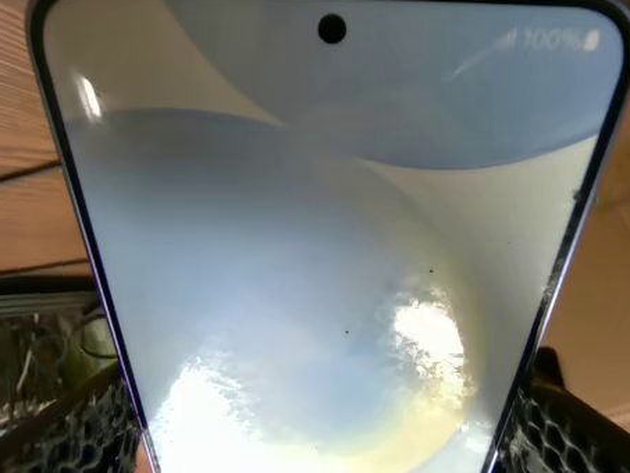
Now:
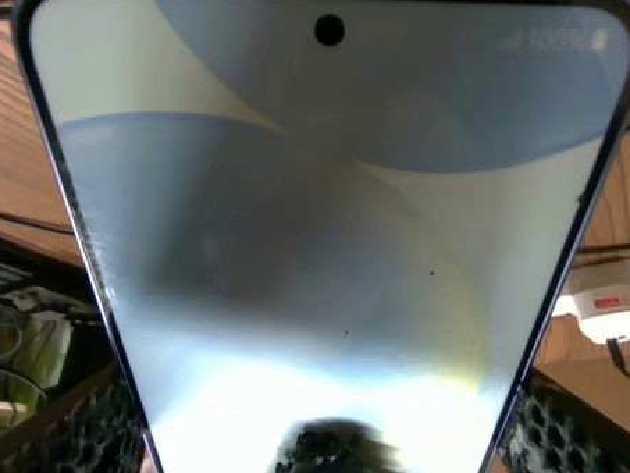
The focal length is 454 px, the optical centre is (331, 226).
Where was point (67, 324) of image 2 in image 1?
hidden
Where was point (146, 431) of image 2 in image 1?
moved
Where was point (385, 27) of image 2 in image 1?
moved
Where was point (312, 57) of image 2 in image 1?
moved
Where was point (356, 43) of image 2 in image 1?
moved
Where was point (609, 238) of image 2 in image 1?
hidden
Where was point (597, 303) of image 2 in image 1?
hidden
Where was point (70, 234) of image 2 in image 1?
hidden
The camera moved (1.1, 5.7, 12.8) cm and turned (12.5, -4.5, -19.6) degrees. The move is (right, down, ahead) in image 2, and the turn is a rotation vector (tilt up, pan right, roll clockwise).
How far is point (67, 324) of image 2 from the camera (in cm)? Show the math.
Same point in image 1: hidden, so can't triangulate
Depth ≈ 40.9 cm
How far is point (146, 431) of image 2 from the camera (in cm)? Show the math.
Same point in image 1: it moved, so can't triangulate
Depth ≈ 9.3 cm
